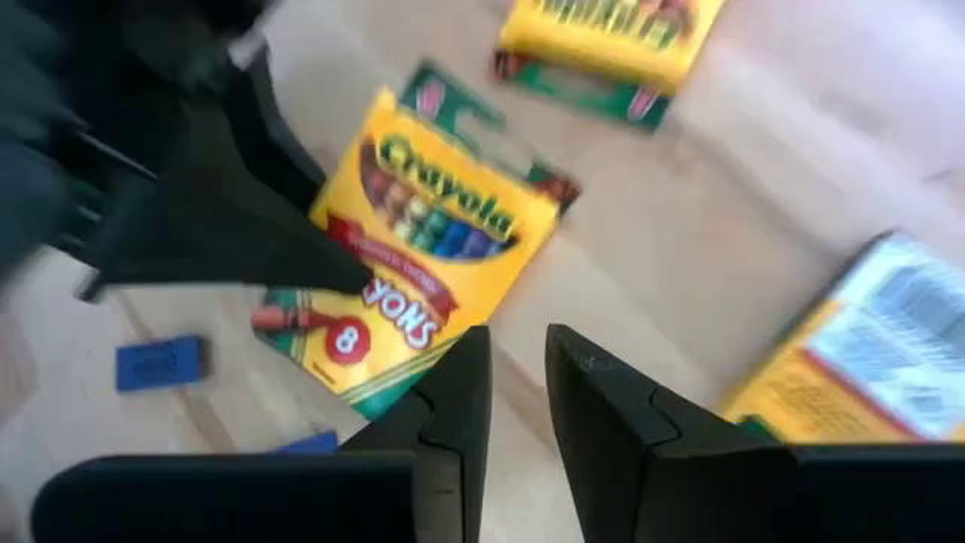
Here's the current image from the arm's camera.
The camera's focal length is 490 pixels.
If the robot kept only the left half of the image, would the part of the yellow-green crayon box near column 860, row 383 still be visible?
[A] yes
[B] no
B
If this photo were flipped vertically, which side would the yellow-green crayon box near column 860, row 383 be on, left or right?
[A] left
[B] right
B
